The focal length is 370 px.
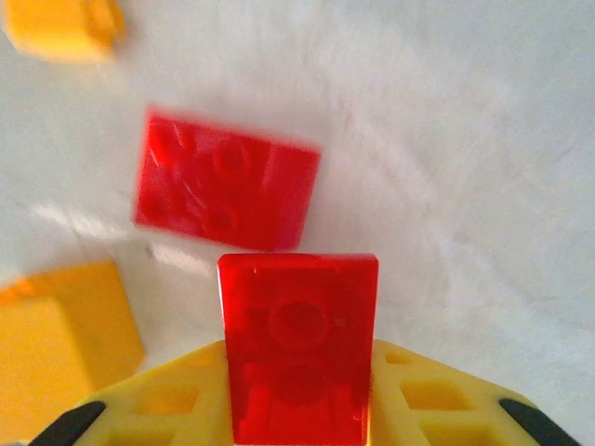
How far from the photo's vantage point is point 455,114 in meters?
0.111

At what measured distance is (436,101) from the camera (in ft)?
0.361

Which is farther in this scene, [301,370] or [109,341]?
[109,341]

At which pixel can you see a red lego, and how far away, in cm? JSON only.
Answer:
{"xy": [297, 316], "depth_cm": 7.2}

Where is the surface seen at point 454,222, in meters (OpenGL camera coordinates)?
(0.052, 0.001, -0.119)

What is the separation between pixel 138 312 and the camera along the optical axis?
123mm

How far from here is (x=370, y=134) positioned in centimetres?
11.2

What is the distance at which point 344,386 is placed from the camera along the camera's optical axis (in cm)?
7.5

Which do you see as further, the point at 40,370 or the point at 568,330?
the point at 568,330

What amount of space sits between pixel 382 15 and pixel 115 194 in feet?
0.317

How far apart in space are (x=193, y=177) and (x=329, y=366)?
56 millimetres

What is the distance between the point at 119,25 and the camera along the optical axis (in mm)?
99

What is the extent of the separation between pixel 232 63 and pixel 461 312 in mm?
110

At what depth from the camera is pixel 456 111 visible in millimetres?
111

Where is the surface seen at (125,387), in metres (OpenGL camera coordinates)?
(-0.032, -0.031, -0.068)

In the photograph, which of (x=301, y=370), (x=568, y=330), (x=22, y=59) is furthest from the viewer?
(x=568, y=330)

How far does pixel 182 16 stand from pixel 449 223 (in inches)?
4.04

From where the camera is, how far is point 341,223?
0.118 meters
